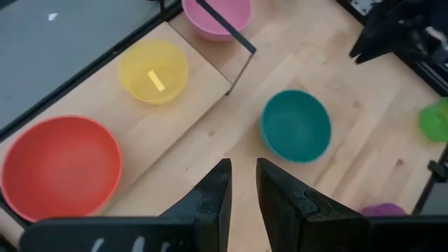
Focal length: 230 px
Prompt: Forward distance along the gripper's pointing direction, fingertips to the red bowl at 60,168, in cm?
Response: 21.2 centimeters.

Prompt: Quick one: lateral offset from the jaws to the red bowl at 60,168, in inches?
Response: 10.7 inches to the left.

